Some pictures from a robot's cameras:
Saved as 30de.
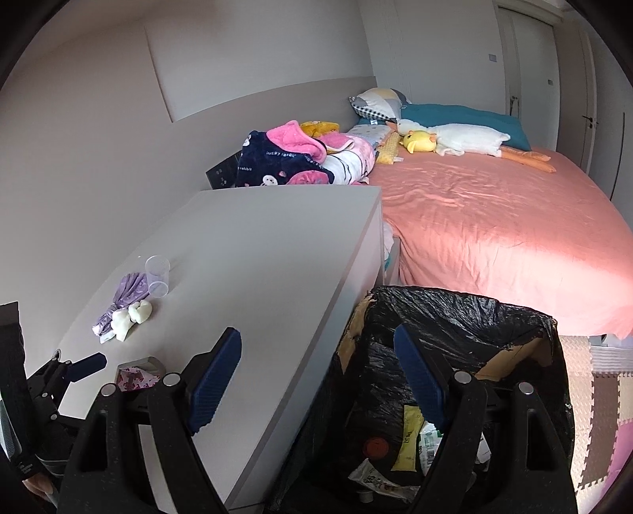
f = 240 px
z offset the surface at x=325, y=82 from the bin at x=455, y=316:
0.81 m
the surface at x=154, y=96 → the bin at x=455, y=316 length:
0.79 m
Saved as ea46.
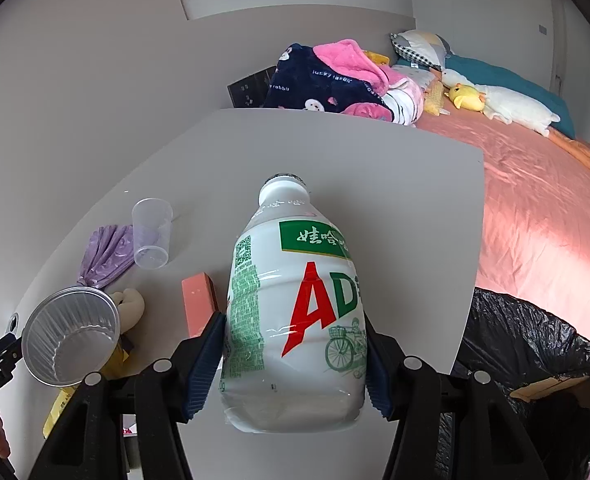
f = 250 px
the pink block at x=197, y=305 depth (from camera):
0.15 m
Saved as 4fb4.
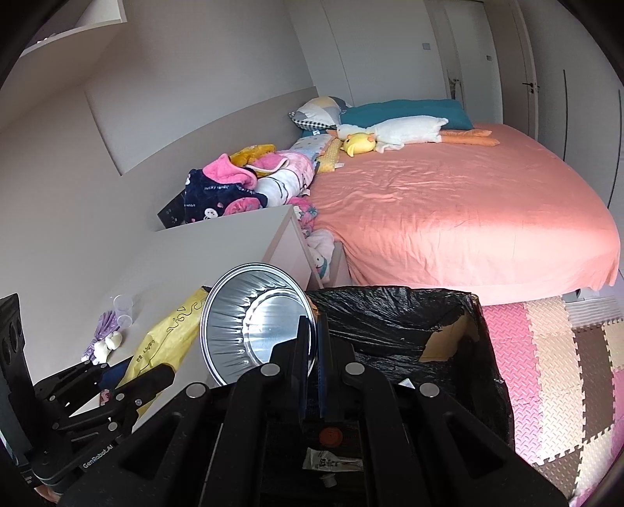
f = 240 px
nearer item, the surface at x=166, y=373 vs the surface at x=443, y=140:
the surface at x=166, y=373
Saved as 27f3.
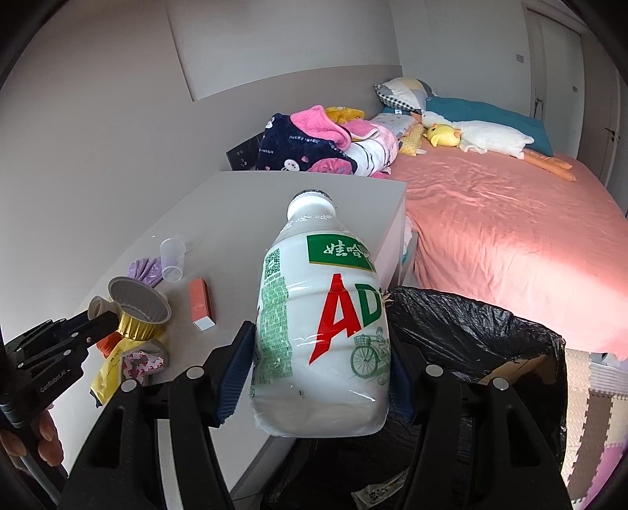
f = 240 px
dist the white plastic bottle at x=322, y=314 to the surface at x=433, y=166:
1.14 m
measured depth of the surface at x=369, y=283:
0.10 m
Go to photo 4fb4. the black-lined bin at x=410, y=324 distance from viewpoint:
0.37 m
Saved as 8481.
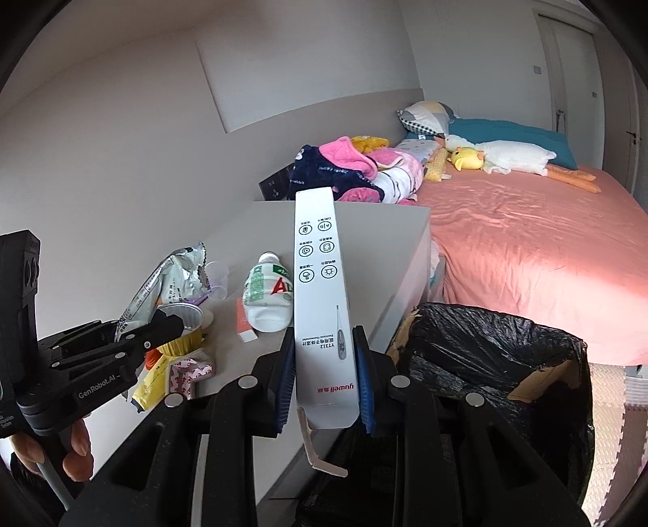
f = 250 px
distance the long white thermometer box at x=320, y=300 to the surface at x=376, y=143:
0.97 m
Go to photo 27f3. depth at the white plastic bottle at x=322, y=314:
0.09 m
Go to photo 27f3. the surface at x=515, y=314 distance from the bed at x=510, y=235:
0.31 m
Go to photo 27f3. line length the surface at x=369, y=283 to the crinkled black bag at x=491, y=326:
0.30 m
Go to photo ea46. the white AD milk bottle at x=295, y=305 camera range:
0.09 m
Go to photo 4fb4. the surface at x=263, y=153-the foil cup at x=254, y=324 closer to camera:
the foil cup at x=254, y=324
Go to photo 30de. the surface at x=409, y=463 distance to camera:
0.29 m
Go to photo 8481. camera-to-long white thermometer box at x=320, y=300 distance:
0.12 m
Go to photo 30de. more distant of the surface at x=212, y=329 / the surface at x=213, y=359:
the surface at x=212, y=329
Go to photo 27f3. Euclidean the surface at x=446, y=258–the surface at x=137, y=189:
0.92 m
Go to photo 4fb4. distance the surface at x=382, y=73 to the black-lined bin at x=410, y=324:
2.90 m
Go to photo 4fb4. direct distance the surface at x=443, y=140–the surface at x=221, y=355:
1.65 m
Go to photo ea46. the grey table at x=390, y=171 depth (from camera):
0.24 m
